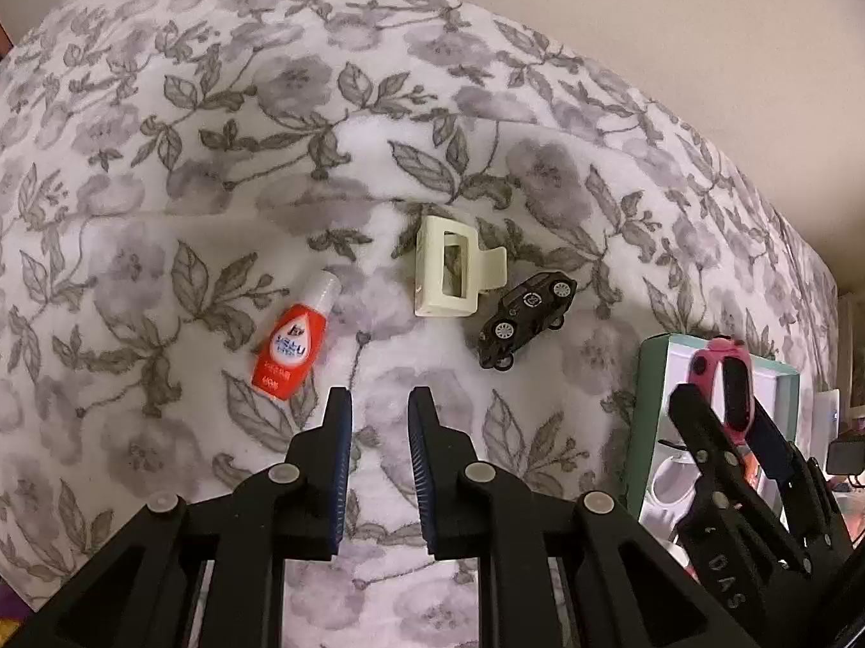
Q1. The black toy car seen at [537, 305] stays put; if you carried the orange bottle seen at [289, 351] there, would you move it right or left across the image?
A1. Right

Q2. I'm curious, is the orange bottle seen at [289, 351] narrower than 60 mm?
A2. Yes

